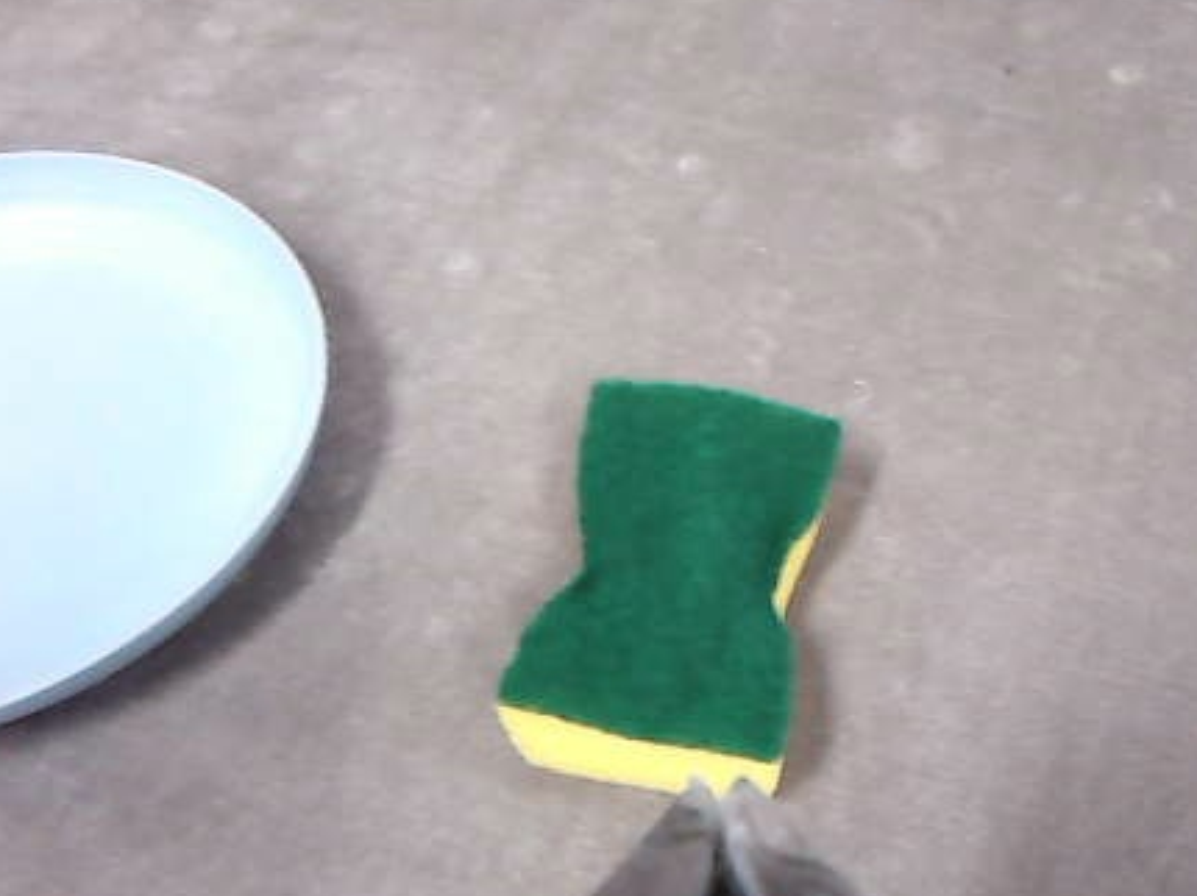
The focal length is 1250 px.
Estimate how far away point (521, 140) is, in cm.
43.8
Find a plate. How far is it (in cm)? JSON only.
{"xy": [70, 346], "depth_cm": 37.8}
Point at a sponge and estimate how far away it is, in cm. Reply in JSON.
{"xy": [652, 677], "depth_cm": 29.0}
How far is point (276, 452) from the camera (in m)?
0.35
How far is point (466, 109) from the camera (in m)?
0.45
